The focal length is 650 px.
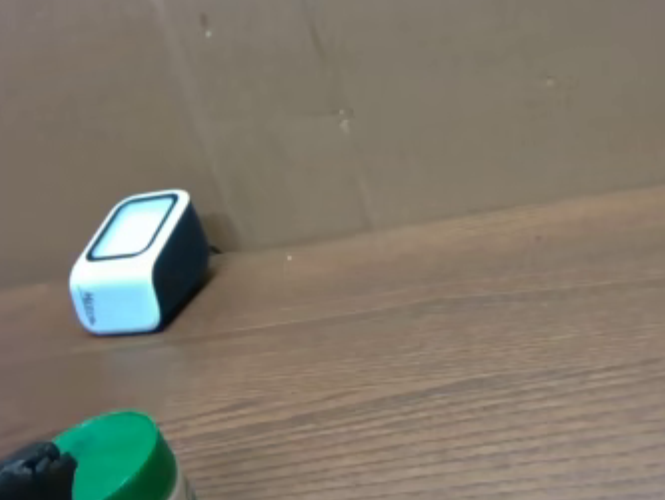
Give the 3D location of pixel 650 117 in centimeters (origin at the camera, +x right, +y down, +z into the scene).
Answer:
(28.4, -11.9, 54.6)

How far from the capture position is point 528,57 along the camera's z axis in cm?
55.0

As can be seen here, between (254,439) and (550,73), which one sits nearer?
(254,439)

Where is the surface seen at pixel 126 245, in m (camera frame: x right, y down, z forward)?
(-0.182, -0.005, 0.609)

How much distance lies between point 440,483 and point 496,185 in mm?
346

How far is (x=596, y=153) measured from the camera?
22.58 inches

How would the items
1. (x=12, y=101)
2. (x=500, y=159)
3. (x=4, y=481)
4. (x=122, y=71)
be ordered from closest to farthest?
1. (x=4, y=481)
2. (x=500, y=159)
3. (x=122, y=71)
4. (x=12, y=101)

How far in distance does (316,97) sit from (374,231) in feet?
0.477

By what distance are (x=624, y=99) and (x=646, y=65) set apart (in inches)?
1.32

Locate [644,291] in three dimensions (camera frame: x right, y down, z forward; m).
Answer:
(0.219, 0.029, 0.433)

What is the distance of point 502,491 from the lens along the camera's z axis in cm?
32.0

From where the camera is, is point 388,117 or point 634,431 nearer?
point 634,431

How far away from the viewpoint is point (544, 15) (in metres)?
0.532

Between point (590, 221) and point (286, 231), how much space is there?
309 mm

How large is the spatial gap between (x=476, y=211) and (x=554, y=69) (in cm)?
15.4

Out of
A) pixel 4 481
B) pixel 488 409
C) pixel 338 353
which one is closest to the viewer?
pixel 4 481

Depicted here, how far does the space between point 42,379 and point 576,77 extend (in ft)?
1.727

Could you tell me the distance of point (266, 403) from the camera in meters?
0.450

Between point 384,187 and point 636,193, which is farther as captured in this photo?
point 384,187

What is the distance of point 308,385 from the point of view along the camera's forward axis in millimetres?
452

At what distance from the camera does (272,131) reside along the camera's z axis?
2.115ft

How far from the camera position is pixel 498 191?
0.614m

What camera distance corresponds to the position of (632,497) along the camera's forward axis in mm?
292
